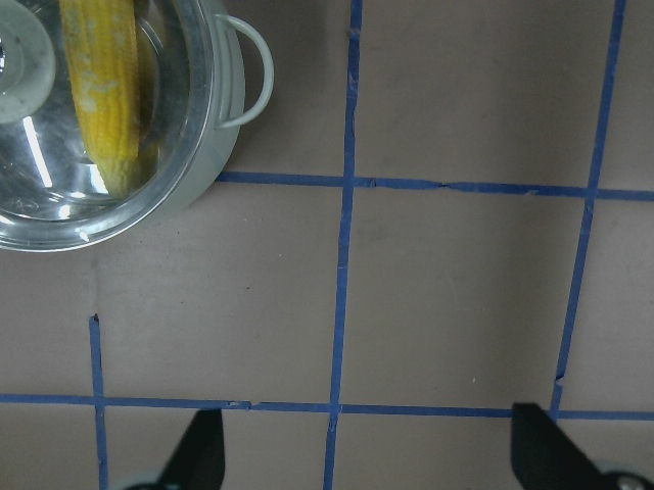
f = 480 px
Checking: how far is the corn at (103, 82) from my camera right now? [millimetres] 338 millimetres
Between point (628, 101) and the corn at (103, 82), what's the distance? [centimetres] 45.3 centimetres
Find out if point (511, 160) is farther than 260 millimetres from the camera yes
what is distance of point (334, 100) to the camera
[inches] 17.1 inches
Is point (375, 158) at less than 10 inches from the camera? no
